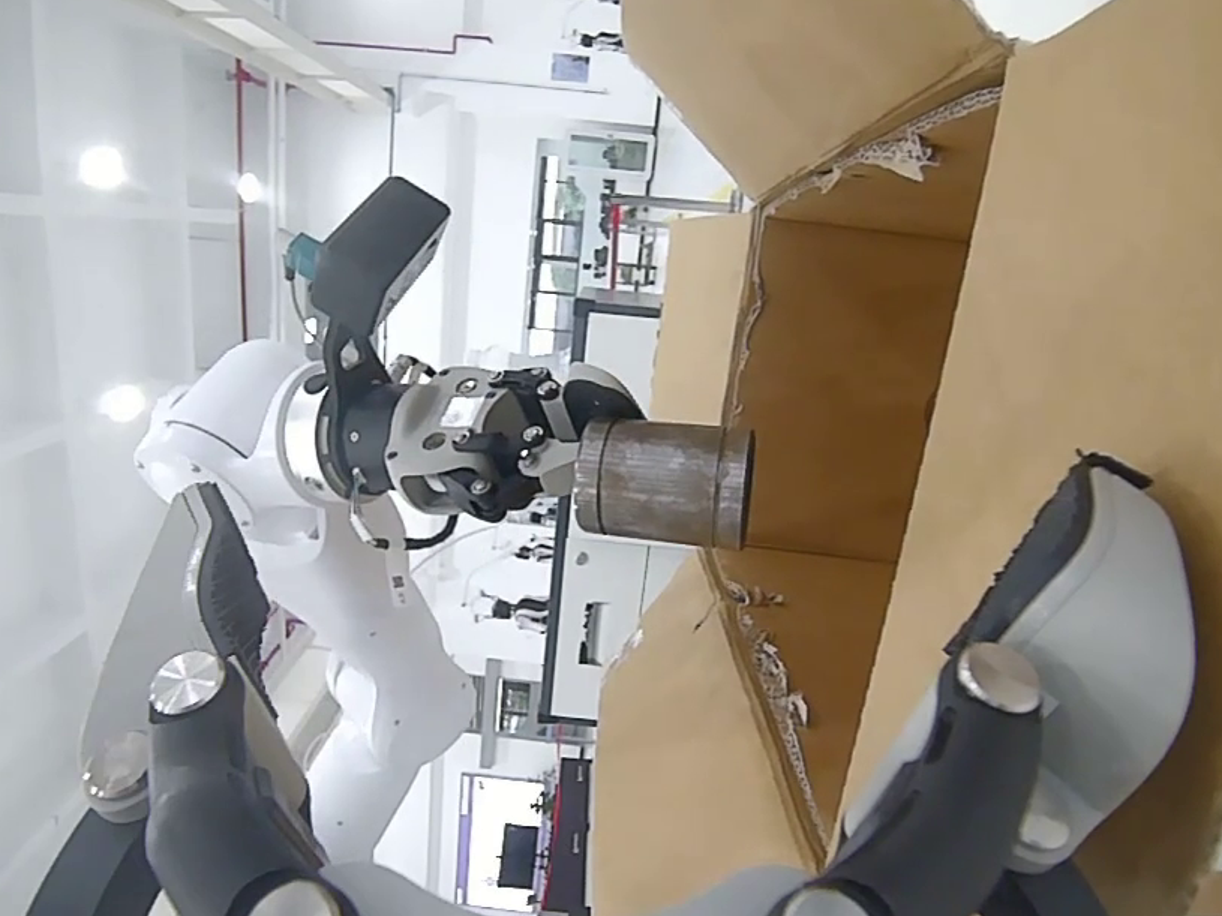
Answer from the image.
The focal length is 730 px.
So in this shot, is the box @ (1159, 237) right or left of the cylinder @ (645, 480)?
=> right
Is the cylinder @ (645, 480) narrower than a width of 93 mm?
=> yep
Answer farther or closer: relative to the camera, which way must the cylinder @ (645, 480) move to reach the box @ (1159, 237)?
=> closer
